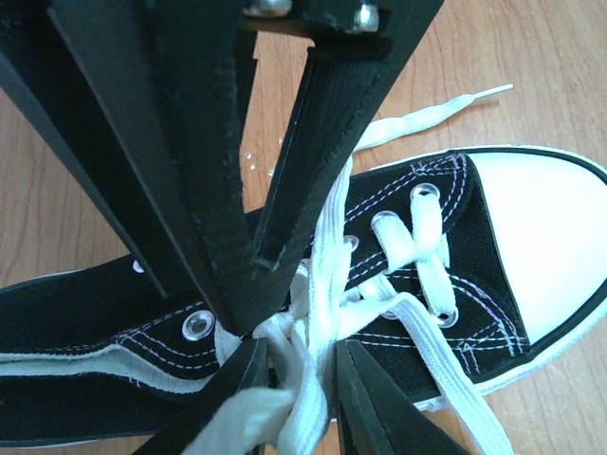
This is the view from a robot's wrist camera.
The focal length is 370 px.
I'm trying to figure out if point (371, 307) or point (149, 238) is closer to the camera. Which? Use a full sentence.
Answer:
For point (371, 307) versus point (149, 238), closer to the camera is point (149, 238).
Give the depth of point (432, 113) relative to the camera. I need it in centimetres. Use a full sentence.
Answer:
From the lens, point (432, 113) is about 17.8 centimeters away.
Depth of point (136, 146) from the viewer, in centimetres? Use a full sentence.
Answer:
The scene depth at point (136, 146) is 5.0 centimeters.
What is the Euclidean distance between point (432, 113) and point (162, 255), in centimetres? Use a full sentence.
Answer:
The real-world distance between point (432, 113) and point (162, 255) is approximately 14.6 centimeters.
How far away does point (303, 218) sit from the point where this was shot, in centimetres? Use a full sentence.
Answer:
The z-distance from the camera to point (303, 218) is 7.7 centimeters.
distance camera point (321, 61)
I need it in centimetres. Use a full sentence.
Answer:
The camera is separated from point (321, 61) by 7.3 centimeters.
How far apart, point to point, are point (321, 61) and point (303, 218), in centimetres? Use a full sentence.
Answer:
The vector from point (321, 61) to point (303, 218) has a length of 3.1 centimeters.
